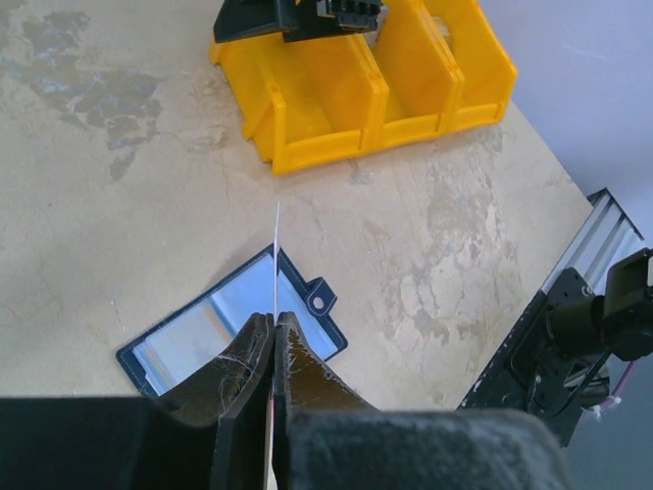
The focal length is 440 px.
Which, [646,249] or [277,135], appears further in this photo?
[646,249]

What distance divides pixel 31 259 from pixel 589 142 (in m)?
0.727

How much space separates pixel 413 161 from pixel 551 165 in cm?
27.8

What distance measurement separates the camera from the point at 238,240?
1.286ft

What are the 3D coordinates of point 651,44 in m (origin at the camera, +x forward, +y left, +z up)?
(0.563, -0.398, 0.246)

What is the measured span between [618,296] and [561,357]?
0.363 feet

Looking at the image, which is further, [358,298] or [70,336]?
[358,298]

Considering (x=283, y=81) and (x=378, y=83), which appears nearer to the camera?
(x=378, y=83)

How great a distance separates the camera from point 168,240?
361 millimetres

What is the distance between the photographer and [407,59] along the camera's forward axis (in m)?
0.527

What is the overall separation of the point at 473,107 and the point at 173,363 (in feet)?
1.515

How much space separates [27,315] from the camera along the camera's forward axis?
0.293 m

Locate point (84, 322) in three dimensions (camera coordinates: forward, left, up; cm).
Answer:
(30.9, 17.9, -5.7)

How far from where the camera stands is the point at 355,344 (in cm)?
41.5

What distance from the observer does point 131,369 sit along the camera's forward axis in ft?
1.015

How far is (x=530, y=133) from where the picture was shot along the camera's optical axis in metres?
0.686

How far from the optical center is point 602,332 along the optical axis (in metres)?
0.466

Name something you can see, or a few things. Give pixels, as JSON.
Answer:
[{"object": "card", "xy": [277, 250]}]
